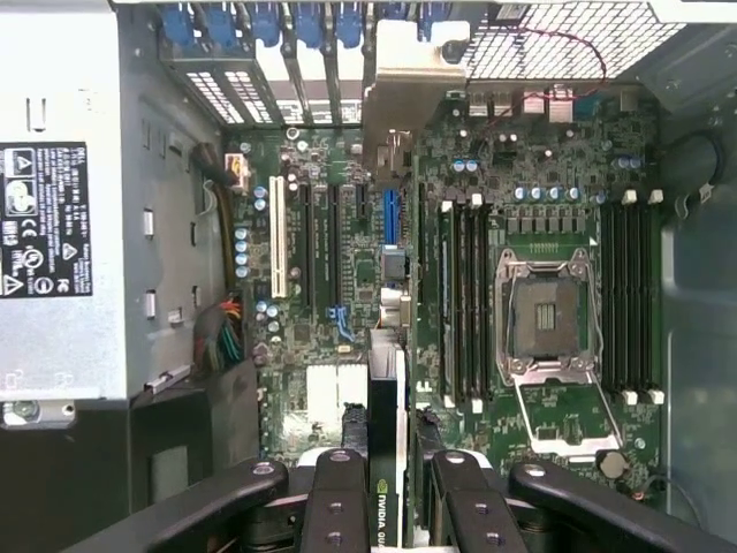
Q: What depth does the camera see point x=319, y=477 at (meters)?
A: 0.095 meters
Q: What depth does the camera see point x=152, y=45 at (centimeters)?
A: 21.9 centimeters
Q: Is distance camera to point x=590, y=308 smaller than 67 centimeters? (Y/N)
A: Y
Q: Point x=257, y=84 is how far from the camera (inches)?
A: 10.1 inches
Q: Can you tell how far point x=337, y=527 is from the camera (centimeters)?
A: 7.6 centimeters
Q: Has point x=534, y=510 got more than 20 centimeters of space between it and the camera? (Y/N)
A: N
